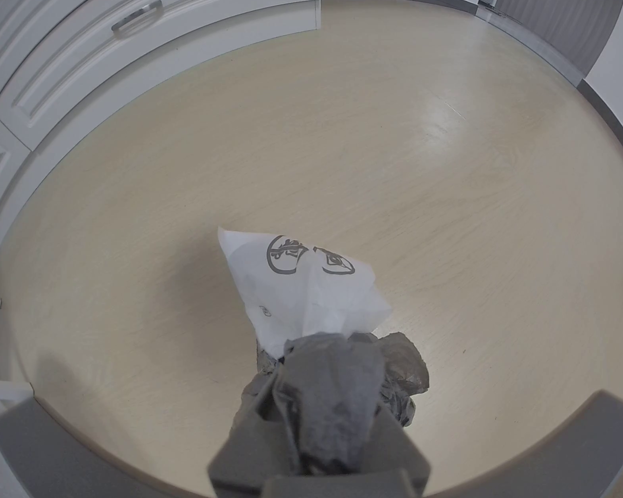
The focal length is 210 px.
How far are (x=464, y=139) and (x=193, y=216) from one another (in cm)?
35.5

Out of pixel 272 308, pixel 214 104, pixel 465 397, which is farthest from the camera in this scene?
pixel 214 104

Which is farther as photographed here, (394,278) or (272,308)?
(394,278)

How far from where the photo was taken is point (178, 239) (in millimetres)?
191

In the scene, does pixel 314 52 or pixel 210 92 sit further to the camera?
pixel 314 52

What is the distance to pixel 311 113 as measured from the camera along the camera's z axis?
0.239 metres

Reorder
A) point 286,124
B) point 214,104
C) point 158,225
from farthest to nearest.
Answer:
point 214,104
point 286,124
point 158,225

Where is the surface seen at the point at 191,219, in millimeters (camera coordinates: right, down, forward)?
(-127, -29, 197)

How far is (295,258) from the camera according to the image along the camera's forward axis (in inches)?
3.89

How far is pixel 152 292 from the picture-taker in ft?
0.573

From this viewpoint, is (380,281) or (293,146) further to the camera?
(293,146)

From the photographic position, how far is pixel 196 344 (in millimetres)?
159

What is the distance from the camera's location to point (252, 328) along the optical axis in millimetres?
163

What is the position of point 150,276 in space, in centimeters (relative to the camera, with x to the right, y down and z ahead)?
(-16.6, 3.0, 18.0)

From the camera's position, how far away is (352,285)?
99mm

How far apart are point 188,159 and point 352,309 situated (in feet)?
0.859

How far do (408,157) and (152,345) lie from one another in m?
0.334

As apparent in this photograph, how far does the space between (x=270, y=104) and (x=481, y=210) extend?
30.7cm

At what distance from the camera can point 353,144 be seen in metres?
0.217

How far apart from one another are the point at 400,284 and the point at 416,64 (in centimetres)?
43.8

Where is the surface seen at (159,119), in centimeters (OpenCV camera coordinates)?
(-26.5, -21.9, 26.6)

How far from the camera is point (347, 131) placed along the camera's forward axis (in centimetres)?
22.5

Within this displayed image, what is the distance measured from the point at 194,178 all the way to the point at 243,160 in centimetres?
6.4
